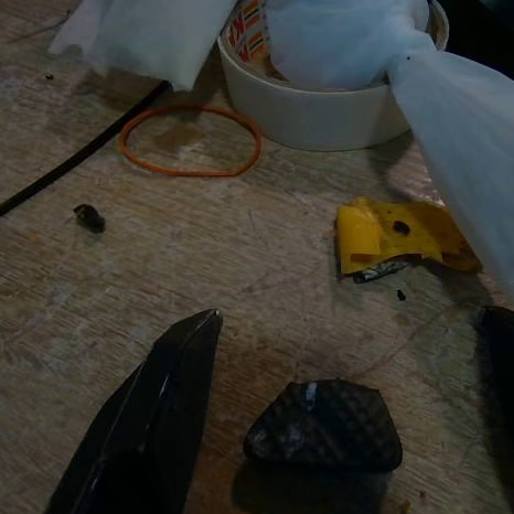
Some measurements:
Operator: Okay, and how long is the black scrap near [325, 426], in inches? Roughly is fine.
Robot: The true length of the black scrap near [325, 426], not its pixel size, is 1 inch.
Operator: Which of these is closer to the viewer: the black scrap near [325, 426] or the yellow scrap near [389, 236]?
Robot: Looking at the black scrap near [325, 426] and the yellow scrap near [389, 236], the camera sits closer to the black scrap.
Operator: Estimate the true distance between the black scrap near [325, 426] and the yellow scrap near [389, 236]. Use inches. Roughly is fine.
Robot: A string stretched from the black scrap near [325, 426] to the yellow scrap near [389, 236] would measure 2 inches.
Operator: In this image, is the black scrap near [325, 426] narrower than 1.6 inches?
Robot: yes
